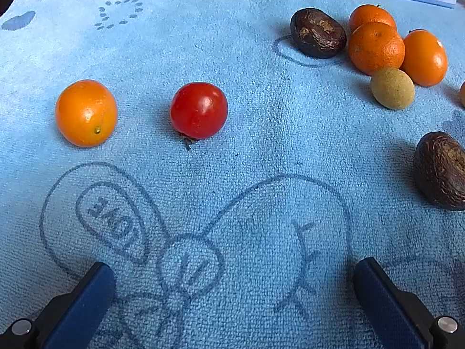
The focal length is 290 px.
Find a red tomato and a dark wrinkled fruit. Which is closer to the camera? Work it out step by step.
Red tomato: at (199, 109), depth ~ 13.4 cm
Dark wrinkled fruit: at (446, 170), depth ~ 10.7 cm
Comparison: 10.7 < 13.4
Closer: dark wrinkled fruit
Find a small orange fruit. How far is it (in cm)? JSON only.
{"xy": [86, 113], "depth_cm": 13.6}
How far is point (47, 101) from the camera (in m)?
0.170
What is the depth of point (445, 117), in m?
0.154
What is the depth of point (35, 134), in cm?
15.4
